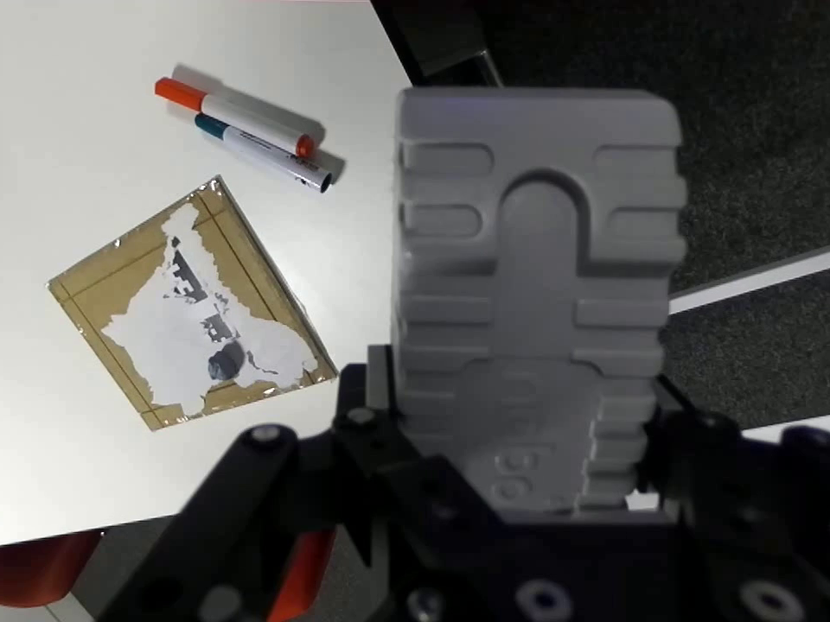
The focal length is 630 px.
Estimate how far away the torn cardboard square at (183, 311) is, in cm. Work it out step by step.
Physical span ≈ 19.5 cm
Edges: (132, 229), (240, 404)
Span in pixels = √((240 − 132)² + (404 − 229)²) = 206 px
Distance from the camera = focal length × physical span / span in pixels = 630 × 19.5 / 206 = 59.6 cm
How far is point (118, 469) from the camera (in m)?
0.767
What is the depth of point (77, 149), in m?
0.552
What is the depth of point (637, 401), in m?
0.132
